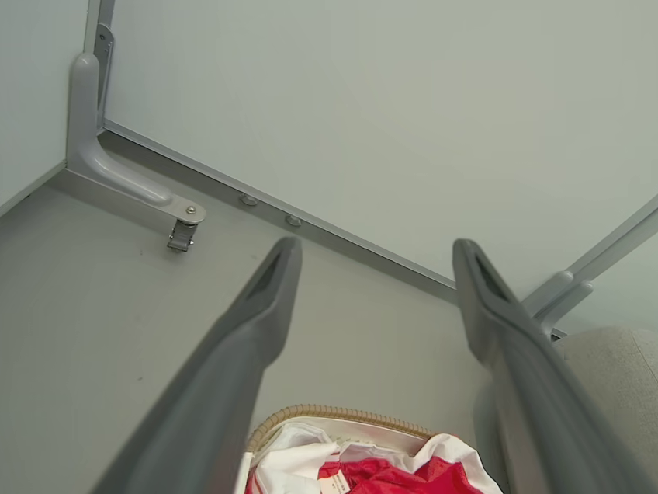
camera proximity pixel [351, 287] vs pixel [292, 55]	pixel [292, 55]
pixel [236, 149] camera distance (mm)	736
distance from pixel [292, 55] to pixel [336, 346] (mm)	509
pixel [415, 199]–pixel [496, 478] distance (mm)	544
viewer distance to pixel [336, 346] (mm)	712
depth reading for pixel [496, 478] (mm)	633
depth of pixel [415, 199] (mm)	752
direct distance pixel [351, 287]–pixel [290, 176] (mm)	272
